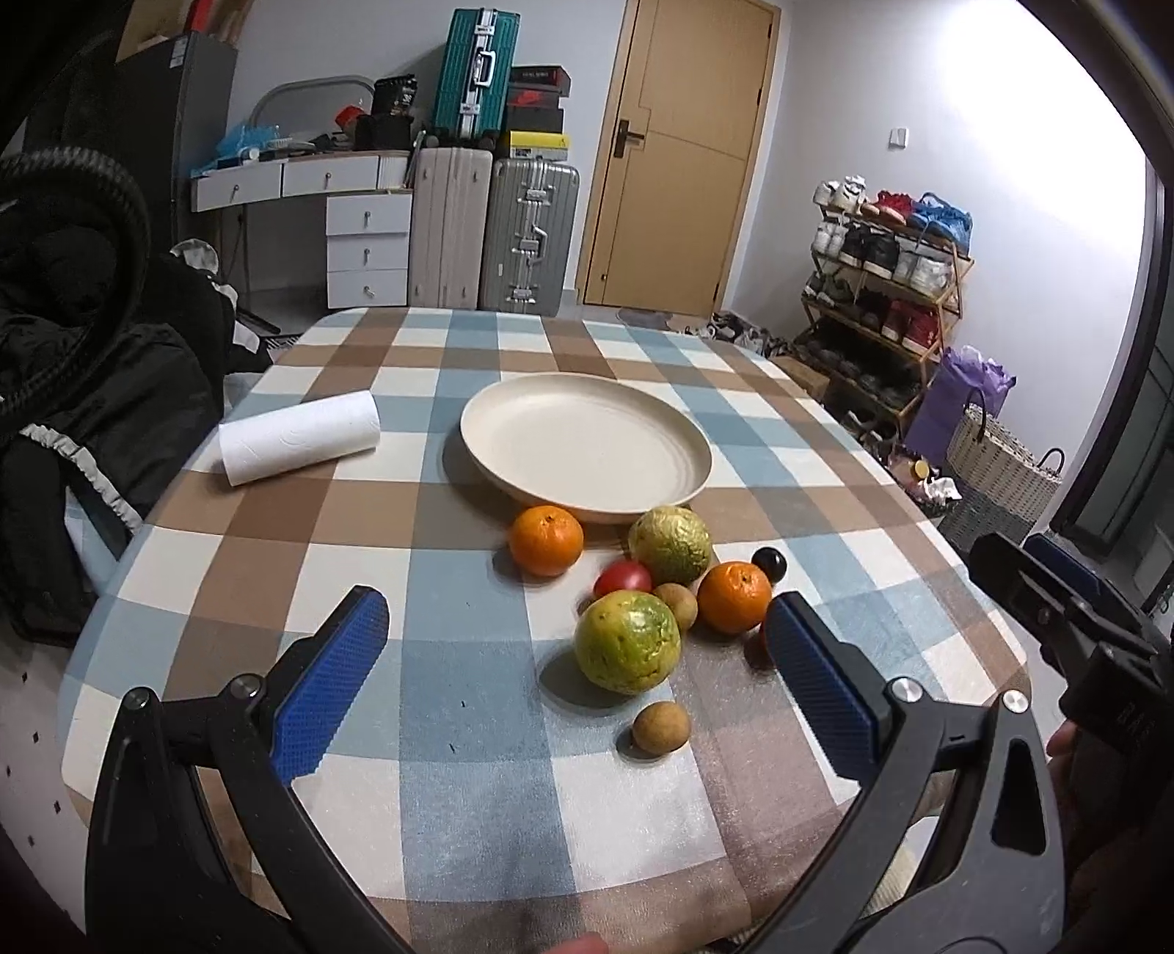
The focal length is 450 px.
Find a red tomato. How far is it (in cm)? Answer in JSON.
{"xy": [622, 578], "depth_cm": 23.4}
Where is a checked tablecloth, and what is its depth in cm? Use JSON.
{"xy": [412, 558], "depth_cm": 25.0}
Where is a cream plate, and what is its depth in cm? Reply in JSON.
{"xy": [588, 412], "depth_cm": 41.8}
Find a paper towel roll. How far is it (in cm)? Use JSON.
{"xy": [299, 446], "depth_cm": 27.7}
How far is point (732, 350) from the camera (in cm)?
68.9
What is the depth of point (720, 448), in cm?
41.6
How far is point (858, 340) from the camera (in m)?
1.56
